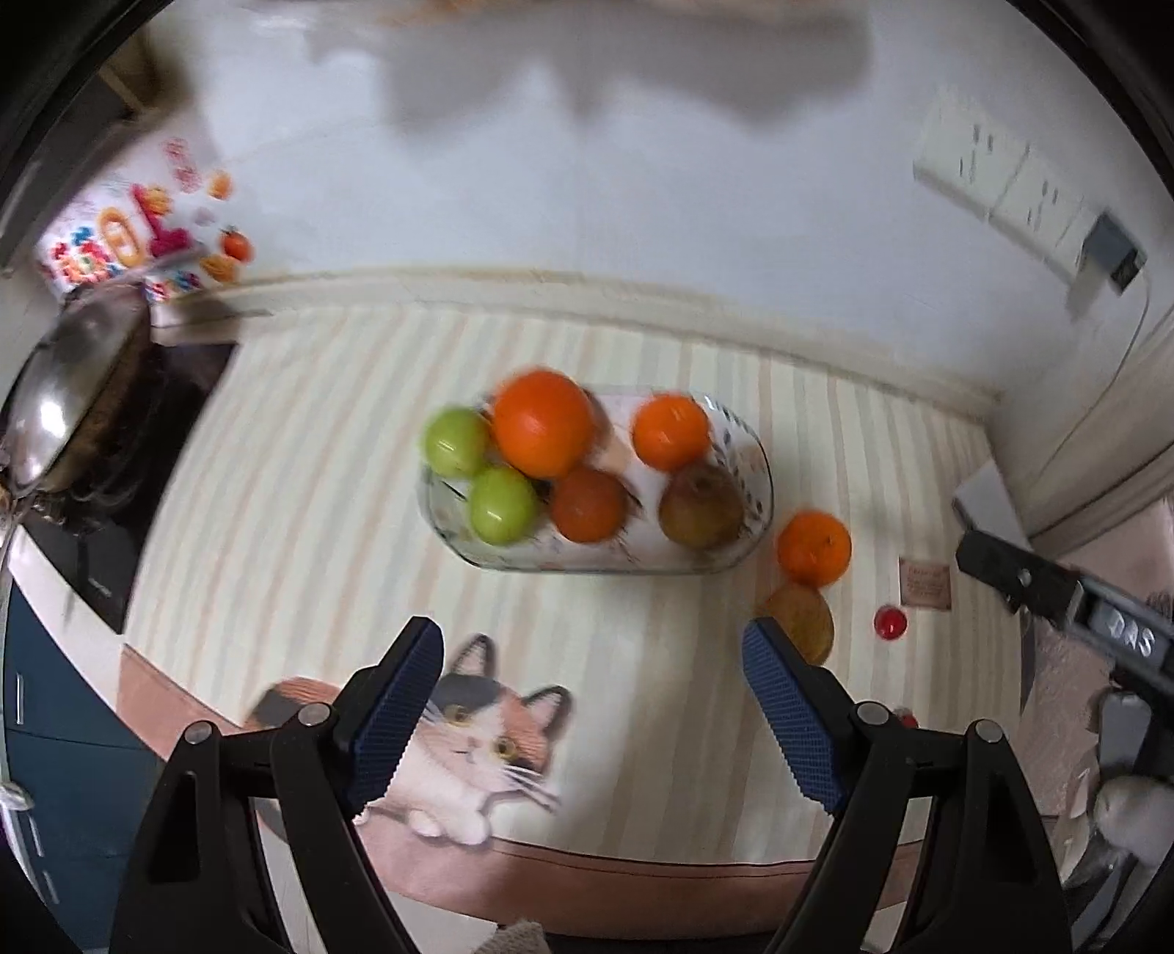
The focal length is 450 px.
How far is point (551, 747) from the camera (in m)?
0.286
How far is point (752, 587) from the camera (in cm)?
33.9
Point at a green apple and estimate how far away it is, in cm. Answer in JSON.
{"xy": [503, 501], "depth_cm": 30.4}
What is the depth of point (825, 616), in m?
0.275
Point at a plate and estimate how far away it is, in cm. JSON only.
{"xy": [637, 548], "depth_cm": 33.8}
